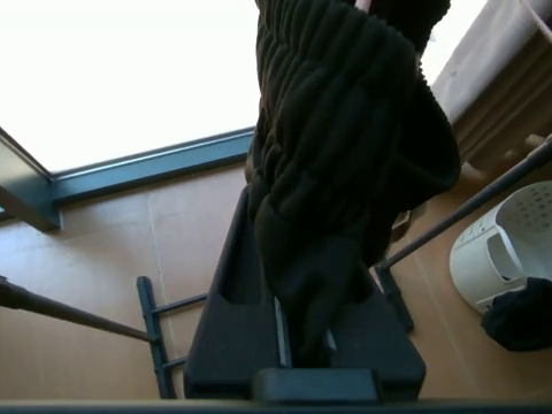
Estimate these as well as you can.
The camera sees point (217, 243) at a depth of 48.3 inches.
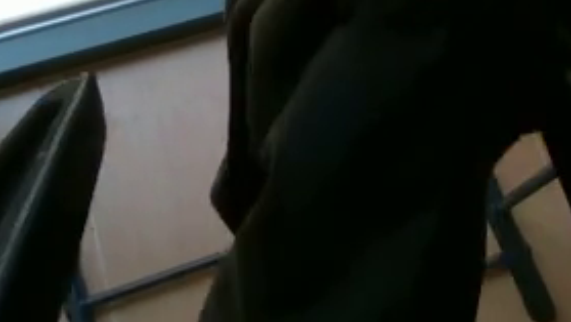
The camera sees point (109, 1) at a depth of 48.9 inches.
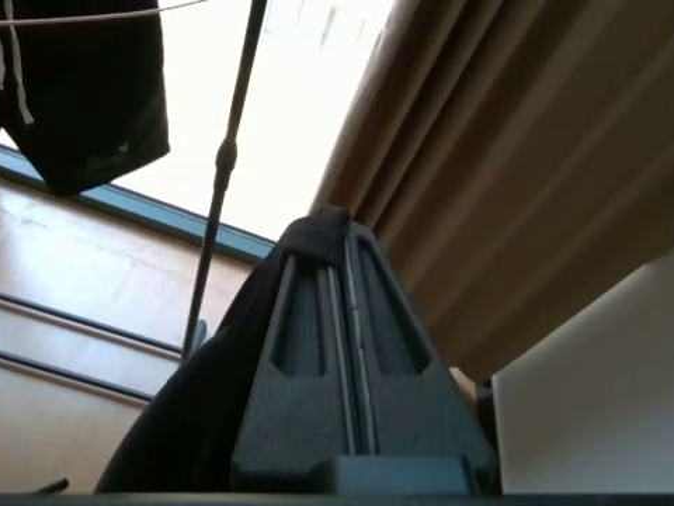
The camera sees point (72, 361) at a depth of 46.1 inches.
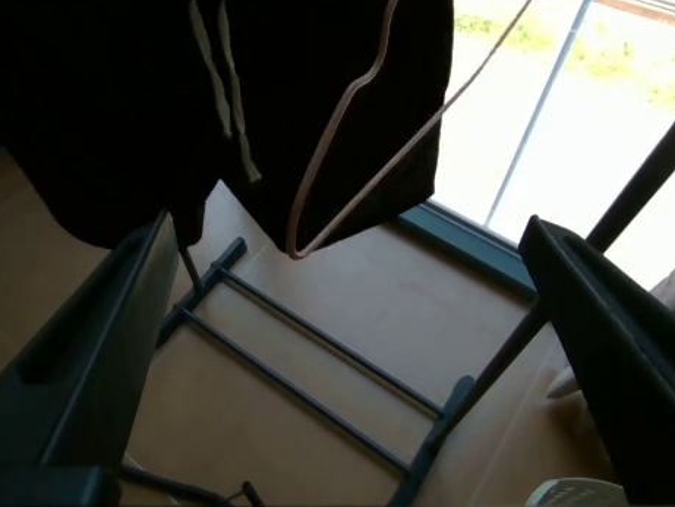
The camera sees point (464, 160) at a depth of 51.2 inches.
